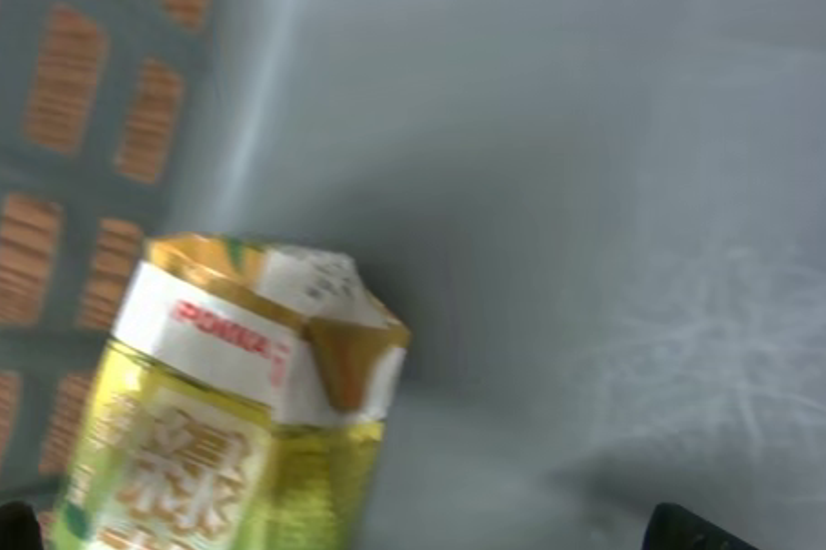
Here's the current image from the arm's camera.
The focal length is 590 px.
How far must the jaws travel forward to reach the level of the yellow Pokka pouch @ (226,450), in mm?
24

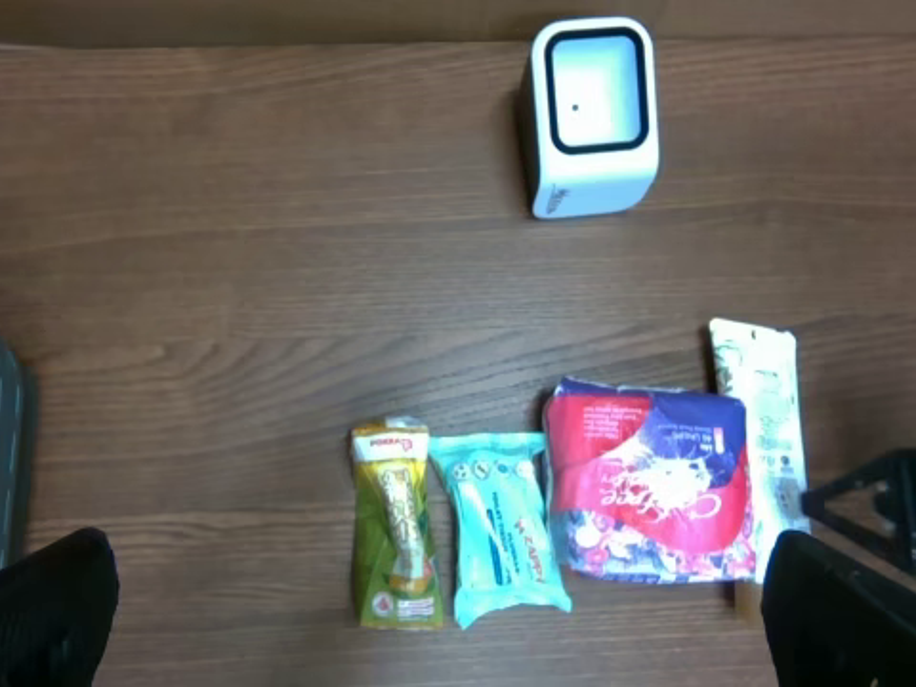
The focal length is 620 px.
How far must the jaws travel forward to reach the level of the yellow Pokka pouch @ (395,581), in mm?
218

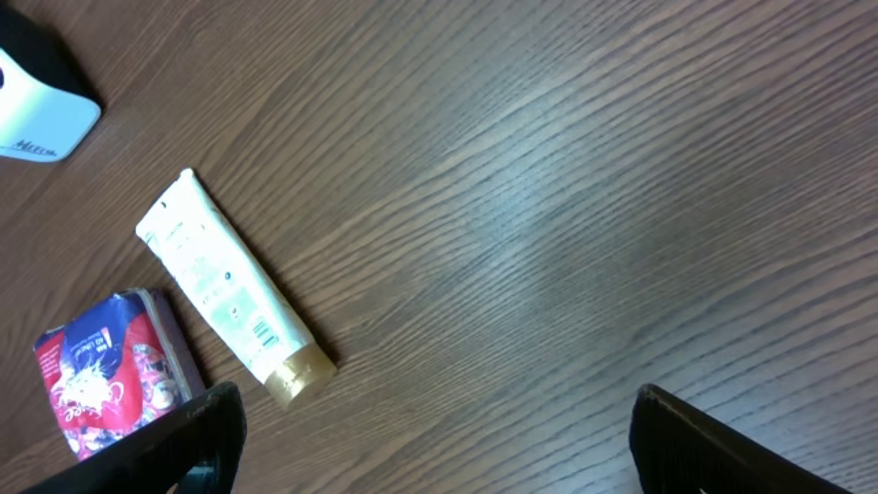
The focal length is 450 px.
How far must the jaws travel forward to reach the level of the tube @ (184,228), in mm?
263

